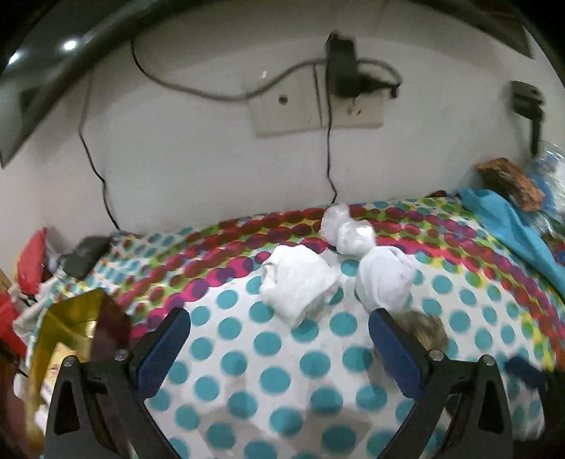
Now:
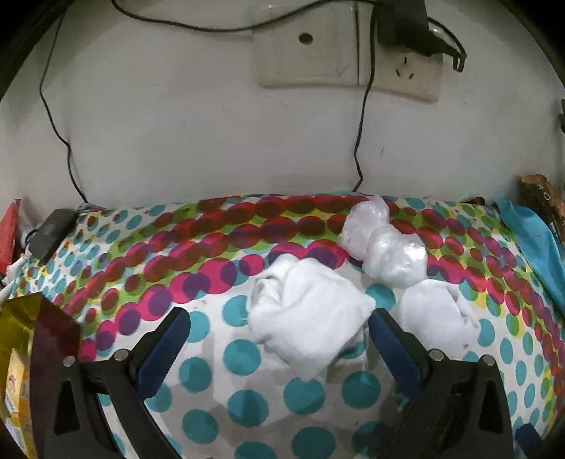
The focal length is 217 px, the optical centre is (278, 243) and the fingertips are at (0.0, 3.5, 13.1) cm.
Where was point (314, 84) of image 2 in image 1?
[292, 132]
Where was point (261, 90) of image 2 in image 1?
[257, 139]
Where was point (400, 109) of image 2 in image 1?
[356, 137]
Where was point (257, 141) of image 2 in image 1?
[257, 175]
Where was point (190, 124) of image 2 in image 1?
[208, 166]
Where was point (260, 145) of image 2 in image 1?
[259, 178]
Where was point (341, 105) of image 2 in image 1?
[313, 143]
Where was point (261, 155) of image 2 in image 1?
[261, 185]
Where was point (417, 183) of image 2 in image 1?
[379, 189]
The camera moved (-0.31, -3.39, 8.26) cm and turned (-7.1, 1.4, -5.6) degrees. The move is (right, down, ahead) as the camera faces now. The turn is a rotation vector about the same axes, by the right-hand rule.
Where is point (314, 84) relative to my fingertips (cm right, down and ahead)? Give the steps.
Match in image 1: (292, 132)
Lens distortion: too large to triangulate
Depth ≈ 14.5 cm
Right of the camera ≈ 3.0 cm
Down from the camera ≈ -13.4 cm
Offset = (right, down, depth) − fingertips = (3.0, -13.4, 14.5) − (0.0, 3.5, 13.1) = (3.0, -16.9, 1.4) cm
If I closed now, would that point be between the fingertips? no
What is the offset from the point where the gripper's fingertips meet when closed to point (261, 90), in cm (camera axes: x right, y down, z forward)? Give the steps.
Match in image 1: (257, 139)
Lens distortion: too large to triangulate
Depth ≈ 15.1 cm
Right of the camera ≈ -1.5 cm
Down from the camera ≈ -13.1 cm
Offset = (right, down, depth) − fingertips = (-1.5, -13.1, 15.1) − (0.0, 3.5, 13.1) = (-1.5, -16.6, 2.0) cm
If I closed now, would that point be between the fingertips? no
